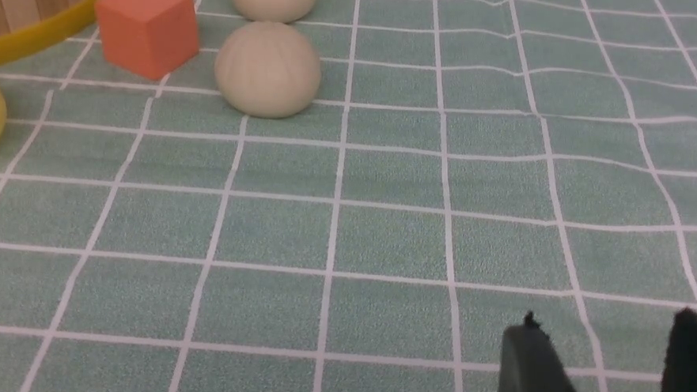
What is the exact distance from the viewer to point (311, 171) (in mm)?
330

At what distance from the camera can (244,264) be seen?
0.28 metres

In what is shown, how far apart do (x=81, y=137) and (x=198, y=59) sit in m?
0.08

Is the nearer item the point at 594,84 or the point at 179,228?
the point at 179,228

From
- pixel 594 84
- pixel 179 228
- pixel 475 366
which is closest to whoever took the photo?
pixel 475 366

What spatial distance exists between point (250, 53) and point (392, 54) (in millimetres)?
95

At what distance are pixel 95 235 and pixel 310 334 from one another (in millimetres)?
111

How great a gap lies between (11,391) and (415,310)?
5.69 inches

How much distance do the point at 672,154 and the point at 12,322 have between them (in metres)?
0.29

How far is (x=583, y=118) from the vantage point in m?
0.35

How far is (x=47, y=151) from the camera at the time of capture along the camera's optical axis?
353mm

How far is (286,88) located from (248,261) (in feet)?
0.32

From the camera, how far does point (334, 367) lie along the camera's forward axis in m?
0.24

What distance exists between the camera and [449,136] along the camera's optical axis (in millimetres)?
346

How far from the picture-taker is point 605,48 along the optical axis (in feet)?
1.32

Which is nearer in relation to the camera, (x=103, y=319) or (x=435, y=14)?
(x=103, y=319)

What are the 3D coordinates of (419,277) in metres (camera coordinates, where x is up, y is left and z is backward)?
(-0.031, -0.027, -0.276)

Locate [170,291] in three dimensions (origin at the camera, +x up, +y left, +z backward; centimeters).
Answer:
(-3.7, 6.9, -27.7)

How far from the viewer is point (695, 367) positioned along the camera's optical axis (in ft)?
0.33

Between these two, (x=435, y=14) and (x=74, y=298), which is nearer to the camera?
(x=74, y=298)

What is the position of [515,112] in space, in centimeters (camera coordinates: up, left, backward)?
(4.1, -8.2, -35.9)

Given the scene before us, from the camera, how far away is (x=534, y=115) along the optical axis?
14.01 inches

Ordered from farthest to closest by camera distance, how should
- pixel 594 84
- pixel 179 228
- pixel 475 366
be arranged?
pixel 594 84
pixel 179 228
pixel 475 366
